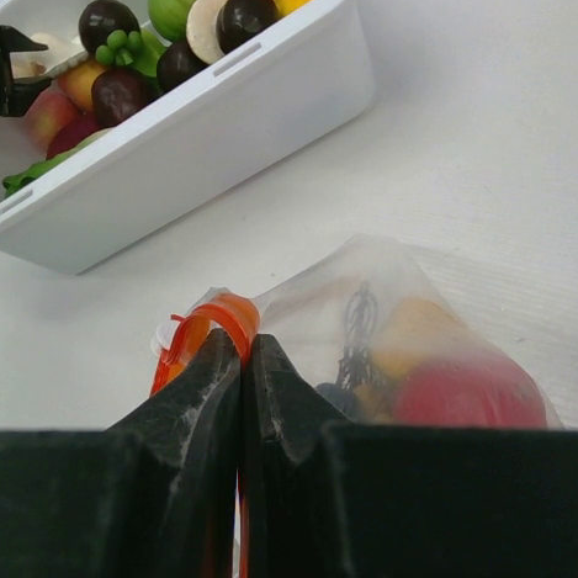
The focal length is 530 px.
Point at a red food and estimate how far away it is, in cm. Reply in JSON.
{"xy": [53, 112], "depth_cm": 60.6}
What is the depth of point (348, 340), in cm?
39.1
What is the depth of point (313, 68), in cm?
39.7
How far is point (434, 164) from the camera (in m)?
0.43
